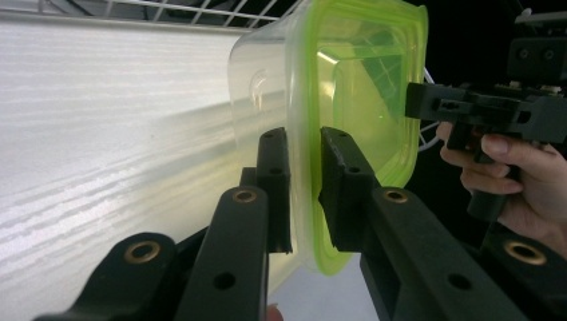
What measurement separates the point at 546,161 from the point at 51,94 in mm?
375

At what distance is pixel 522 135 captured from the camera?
0.200 metres

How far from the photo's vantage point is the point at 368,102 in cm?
19.9

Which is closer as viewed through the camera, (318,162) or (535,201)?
(318,162)

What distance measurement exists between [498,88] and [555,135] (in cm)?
5.2

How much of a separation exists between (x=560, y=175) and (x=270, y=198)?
248 millimetres

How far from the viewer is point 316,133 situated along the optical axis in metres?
0.104

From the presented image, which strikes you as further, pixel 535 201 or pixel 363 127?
pixel 535 201

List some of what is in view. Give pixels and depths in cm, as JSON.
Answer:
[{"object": "container", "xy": [348, 86], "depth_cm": 18.9}]

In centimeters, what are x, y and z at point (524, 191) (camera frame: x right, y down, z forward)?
(19.7, 2.5, 23.5)

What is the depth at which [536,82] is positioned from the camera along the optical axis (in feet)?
0.732

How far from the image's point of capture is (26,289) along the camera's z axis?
0.689ft

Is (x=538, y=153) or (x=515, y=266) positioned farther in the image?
(x=538, y=153)

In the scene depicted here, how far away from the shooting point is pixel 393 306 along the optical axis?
0.217 feet

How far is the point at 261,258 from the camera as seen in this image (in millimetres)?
56

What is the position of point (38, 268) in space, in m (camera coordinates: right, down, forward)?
(-0.183, 0.080, 0.215)

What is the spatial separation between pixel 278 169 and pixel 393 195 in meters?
0.033

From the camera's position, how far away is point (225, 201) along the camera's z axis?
74mm
